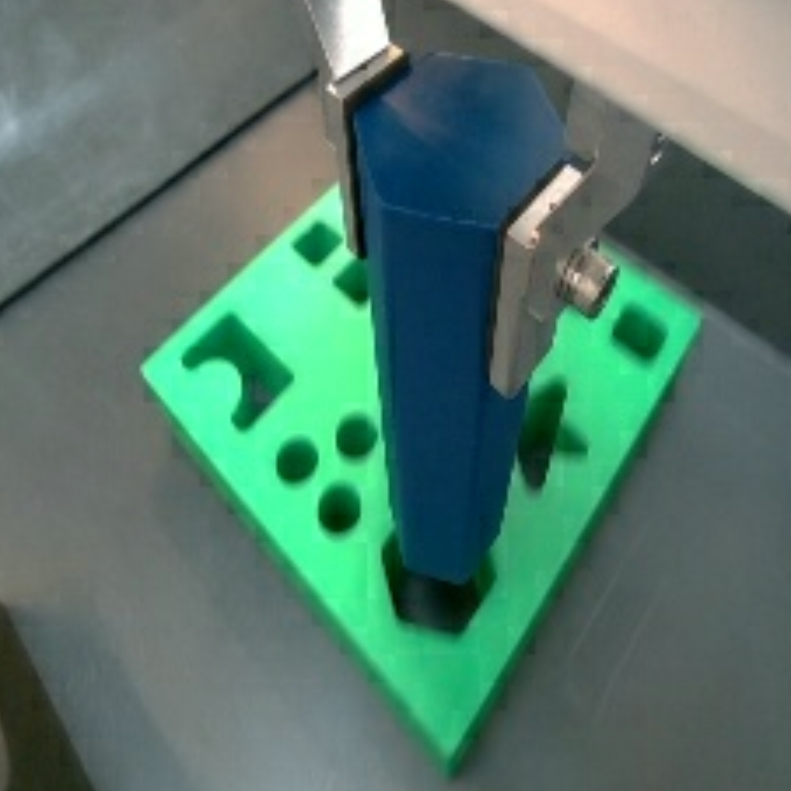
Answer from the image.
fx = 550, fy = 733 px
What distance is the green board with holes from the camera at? 13.5 inches
